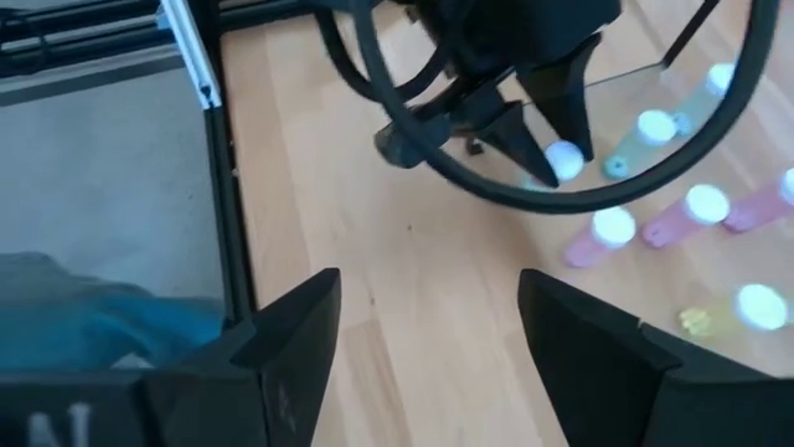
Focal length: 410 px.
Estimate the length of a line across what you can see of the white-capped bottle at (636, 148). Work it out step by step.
Actual span ≈ 6.8 cm
Edges: (610, 179), (667, 114)
Span in the image = √((667 - 610)² + (179 - 114)²) = 86 px
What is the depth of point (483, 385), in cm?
31.9
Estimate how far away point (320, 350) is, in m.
0.09
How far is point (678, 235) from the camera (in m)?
0.29
